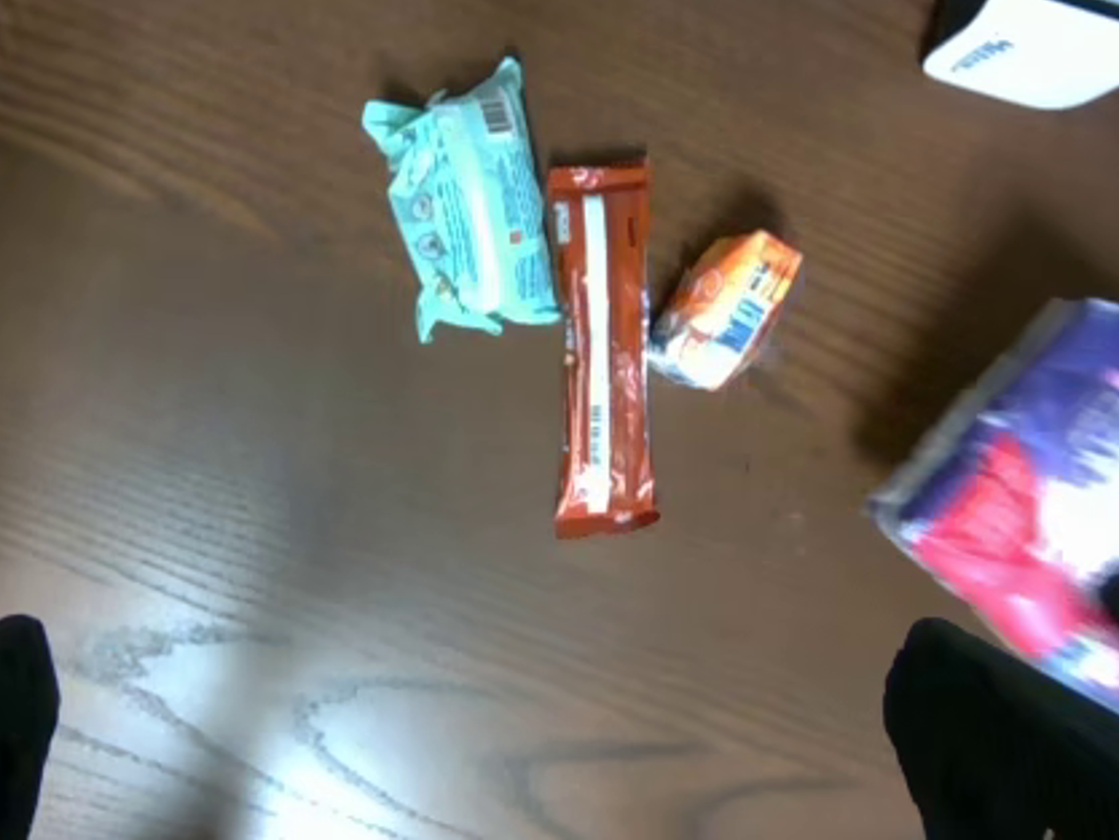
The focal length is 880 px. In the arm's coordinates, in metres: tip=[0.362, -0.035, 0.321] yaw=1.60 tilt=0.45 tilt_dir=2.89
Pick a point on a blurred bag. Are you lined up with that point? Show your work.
Blurred bag: at (1106, 505)
Where the gripper would land: (373, 407)
Error right in the image ≈ 0.310 m
Error up in the image ≈ -0.034 m
Image right, in the arm's axes = (cos(yaw), sin(yaw)) = (cos(1.60), sin(1.60)) = (-0.029, 1.000)
Image up, in the arm's axes = (-sin(yaw), cos(yaw)) = (-1.000, -0.029)
Move = error right × image right + error up × image up = 0.310 × (-0.029, 1.000) + (-0.034) × (-1.000, -0.029) = (0.025, 0.311) m
New position = tip + move = (0.362, -0.035) + (0.025, 0.311) = (0.387, 0.276) m
Length of the move = √(0.025² + 0.311²) = 0.312 m
Lined up (within 0.02 m)? 0.312 ≥ 0.02, so no
